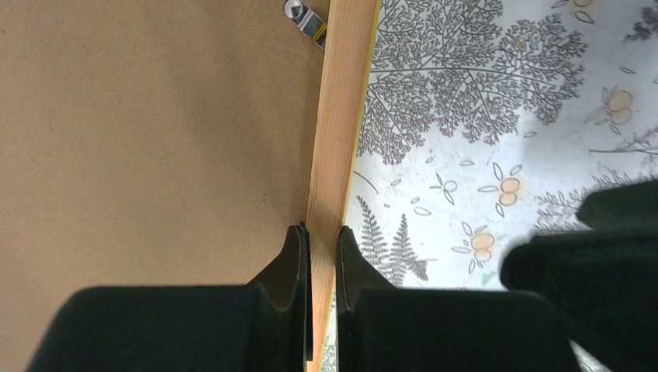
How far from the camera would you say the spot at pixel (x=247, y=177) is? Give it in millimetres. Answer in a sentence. Relative to the camera, the spot at pixel (x=247, y=177) sits at a depth of 183 mm.
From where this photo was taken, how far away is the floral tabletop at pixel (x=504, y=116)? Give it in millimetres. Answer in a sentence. The floral tabletop at pixel (x=504, y=116) sits 164 mm from the camera.
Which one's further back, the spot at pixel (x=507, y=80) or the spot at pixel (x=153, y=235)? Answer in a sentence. Of the two, the spot at pixel (x=507, y=80) and the spot at pixel (x=153, y=235), the farther is the spot at pixel (x=153, y=235).
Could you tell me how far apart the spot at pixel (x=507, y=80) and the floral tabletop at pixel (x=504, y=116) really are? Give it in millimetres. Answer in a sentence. The distance of the spot at pixel (x=507, y=80) from the floral tabletop at pixel (x=504, y=116) is about 17 mm.
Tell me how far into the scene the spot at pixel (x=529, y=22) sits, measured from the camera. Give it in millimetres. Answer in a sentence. The spot at pixel (x=529, y=22) sits 147 mm from the camera.
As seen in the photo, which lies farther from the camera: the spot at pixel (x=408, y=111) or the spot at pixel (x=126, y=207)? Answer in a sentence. As for the spot at pixel (x=408, y=111) and the spot at pixel (x=126, y=207), the farther away is the spot at pixel (x=126, y=207).
